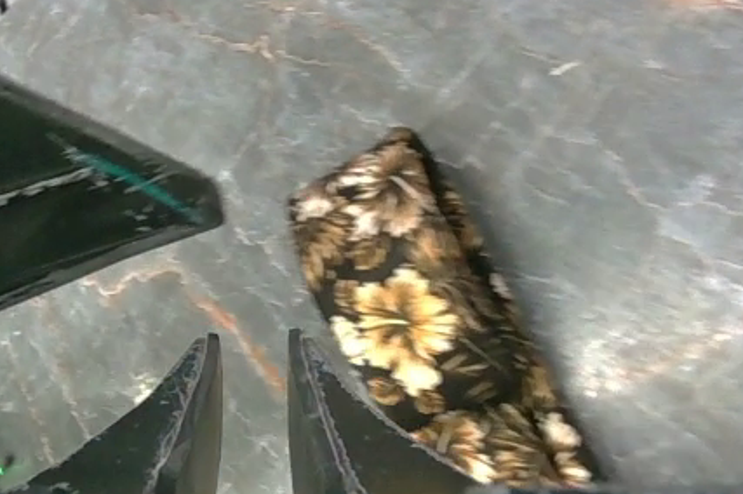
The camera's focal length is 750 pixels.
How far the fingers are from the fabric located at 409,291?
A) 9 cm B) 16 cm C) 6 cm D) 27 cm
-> C
